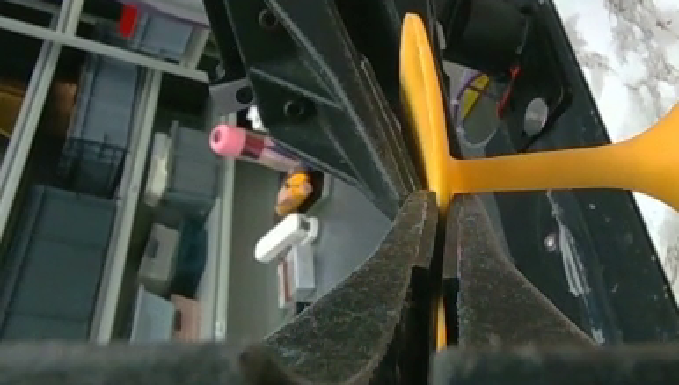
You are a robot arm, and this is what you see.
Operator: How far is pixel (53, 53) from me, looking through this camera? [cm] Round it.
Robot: 275 centimetres
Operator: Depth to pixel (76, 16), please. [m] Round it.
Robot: 2.66 metres
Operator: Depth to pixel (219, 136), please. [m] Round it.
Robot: 1.12 metres
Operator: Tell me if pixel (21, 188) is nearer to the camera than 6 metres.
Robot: yep
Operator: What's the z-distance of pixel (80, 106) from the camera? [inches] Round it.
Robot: 106 inches
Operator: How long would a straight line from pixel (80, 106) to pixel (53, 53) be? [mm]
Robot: 227 millimetres
